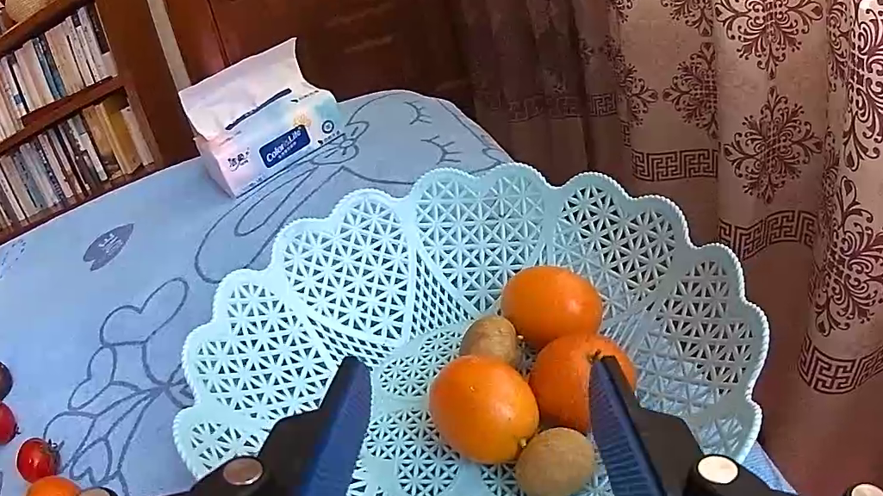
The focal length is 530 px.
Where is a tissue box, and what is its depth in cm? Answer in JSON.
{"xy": [258, 117], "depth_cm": 44.3}
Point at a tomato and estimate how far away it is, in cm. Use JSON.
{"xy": [42, 452], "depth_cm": 19.9}
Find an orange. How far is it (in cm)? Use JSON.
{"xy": [482, 409], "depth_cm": 17.5}
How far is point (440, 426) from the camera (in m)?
0.18
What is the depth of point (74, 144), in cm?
113.8
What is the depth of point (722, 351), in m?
0.17
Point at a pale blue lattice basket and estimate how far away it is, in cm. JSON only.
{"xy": [387, 281], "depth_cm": 26.5}
